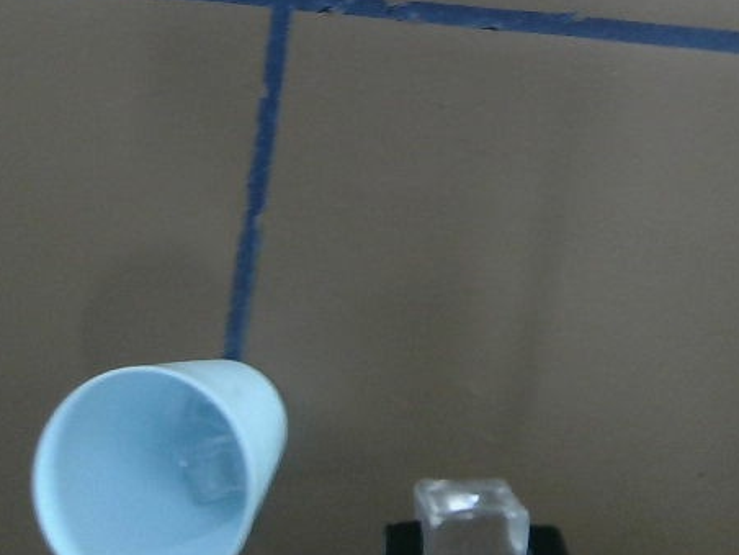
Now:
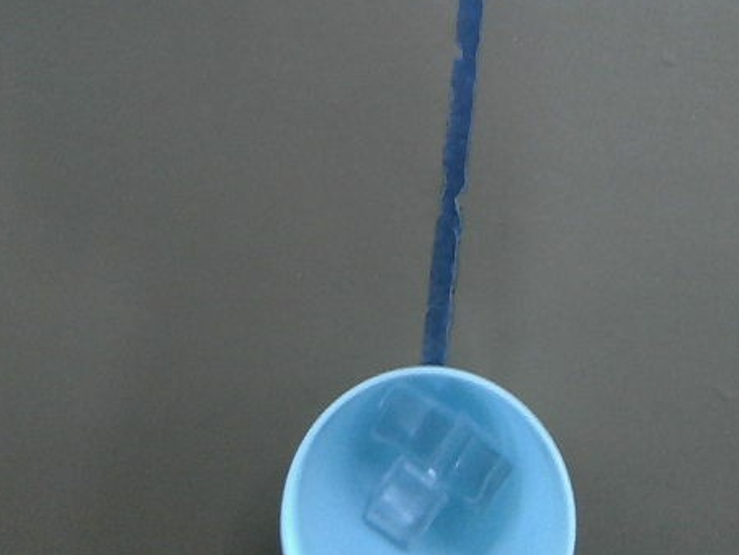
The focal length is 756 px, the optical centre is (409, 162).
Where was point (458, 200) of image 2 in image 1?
[258, 218]
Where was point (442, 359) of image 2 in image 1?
[238, 353]
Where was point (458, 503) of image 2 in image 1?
[237, 472]
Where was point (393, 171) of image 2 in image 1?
[204, 193]
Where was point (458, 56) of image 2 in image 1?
[263, 94]
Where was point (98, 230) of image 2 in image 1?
out of view
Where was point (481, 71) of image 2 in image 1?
[282, 108]
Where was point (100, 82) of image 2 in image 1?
out of view
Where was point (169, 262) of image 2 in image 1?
[19, 265]
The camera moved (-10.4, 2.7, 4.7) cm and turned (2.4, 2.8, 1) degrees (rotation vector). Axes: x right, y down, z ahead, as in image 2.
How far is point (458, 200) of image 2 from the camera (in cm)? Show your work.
In image 1: (258, 218)
Lens distortion: small
Without the rotation = (258, 218) rotated by (-2.4, -2.8, -1) degrees = (220, 254)
Disparity in x = 220 - 458 = -238 px
Pixels from centre = 220 - 409 = -189 px
Depth = (focal length · move right - pixels from centre · move ahead) / disparity = (756 · (-10.4) - (-189) · 4.7) / (-238) = (-7862.4 - (-888.3)) / (-238) = -6974.1 / (-238) = 29.3 cm
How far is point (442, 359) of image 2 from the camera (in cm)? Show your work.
In image 1: (238, 353)
Lens distortion: small
Without the rotation = (238, 353) rotated by (-2.4, -2.8, -1) degrees = (200, 393)
Disparity in x = 200 - 442 = -242 px
Pixels from centre = 200 - 409 = -209 px
Depth = (focal length · move right - pixels from centre · move ahead) / disparity = (756 · (-10.4) - (-209) · 4.7) / (-242) = (-7862.4 - (-982.3)) / (-242) = -6880.1 / (-242) = 28.4 cm
